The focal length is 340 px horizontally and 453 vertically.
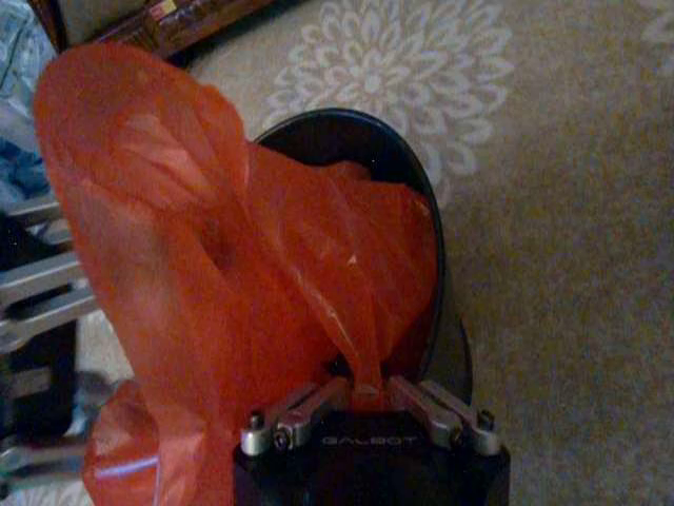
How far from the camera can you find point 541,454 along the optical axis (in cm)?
36.1

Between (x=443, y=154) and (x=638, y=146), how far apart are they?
233 millimetres

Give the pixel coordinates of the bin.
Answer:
[421,189]

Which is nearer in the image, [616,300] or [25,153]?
[616,300]

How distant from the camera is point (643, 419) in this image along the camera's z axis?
0.339m

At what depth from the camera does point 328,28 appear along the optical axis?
690mm

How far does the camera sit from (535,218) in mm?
438

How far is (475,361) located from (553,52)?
361 millimetres

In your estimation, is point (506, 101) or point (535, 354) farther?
point (506, 101)

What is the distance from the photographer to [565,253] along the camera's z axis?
413mm

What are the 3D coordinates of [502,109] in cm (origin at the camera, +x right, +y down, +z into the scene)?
(23.7, -16.7, 50.0)

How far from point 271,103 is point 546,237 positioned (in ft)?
1.725

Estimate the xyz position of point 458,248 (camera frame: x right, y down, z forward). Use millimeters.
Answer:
(159, -12, 465)

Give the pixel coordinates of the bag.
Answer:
[211, 241]

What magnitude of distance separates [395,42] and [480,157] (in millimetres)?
242

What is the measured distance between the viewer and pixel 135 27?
690mm

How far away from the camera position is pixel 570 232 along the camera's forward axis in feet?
1.371

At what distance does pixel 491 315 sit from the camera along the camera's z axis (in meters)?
0.423
